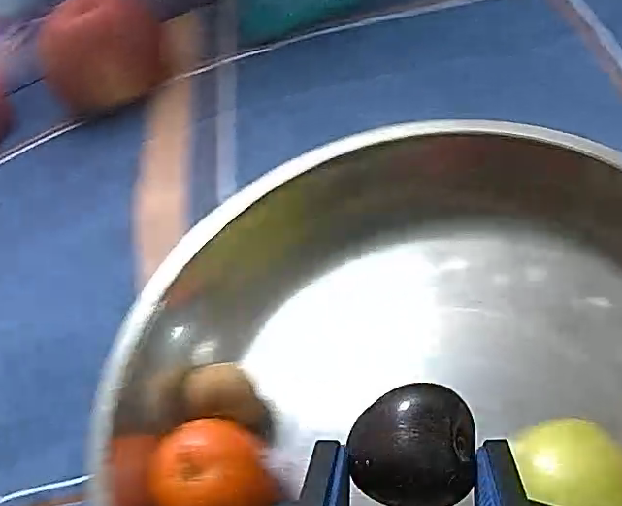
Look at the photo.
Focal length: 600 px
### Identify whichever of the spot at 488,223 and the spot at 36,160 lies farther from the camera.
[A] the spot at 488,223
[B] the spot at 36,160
B

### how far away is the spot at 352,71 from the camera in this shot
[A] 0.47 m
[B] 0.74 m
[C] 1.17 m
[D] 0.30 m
D

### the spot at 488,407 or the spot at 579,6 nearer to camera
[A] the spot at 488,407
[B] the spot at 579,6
A

